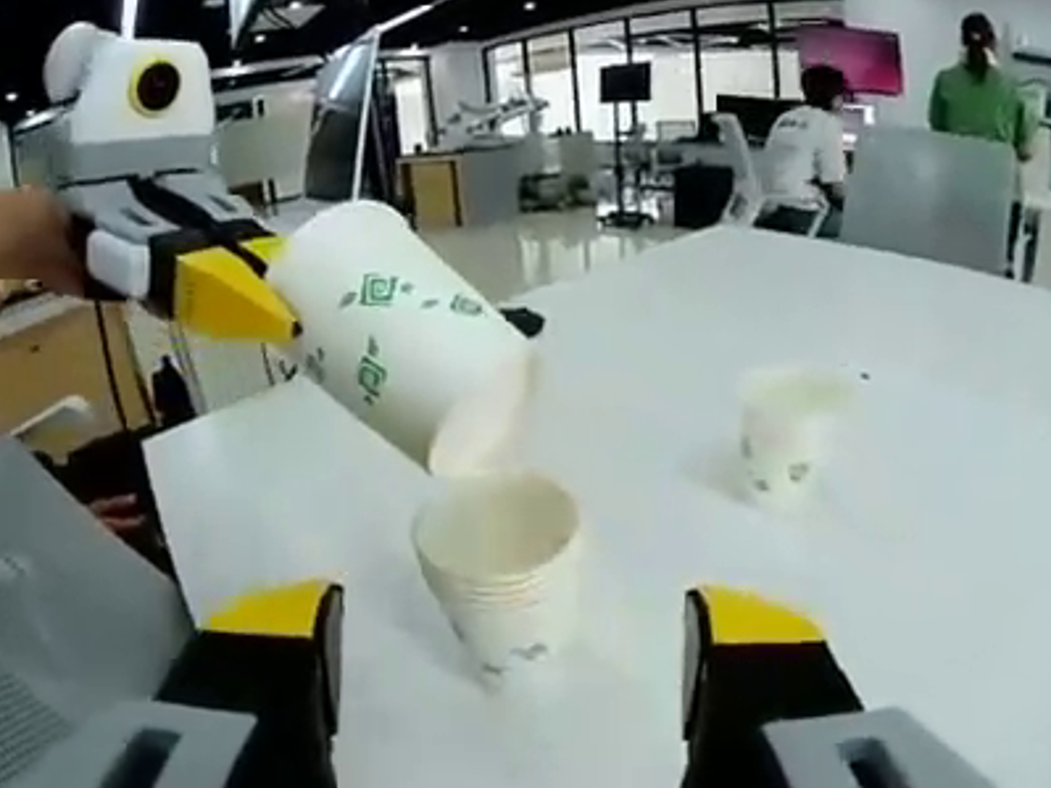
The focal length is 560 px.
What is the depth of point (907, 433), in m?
0.395
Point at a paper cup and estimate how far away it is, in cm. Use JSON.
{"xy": [404, 343], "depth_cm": 16.2}
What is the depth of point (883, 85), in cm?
225.2
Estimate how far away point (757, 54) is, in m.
4.676
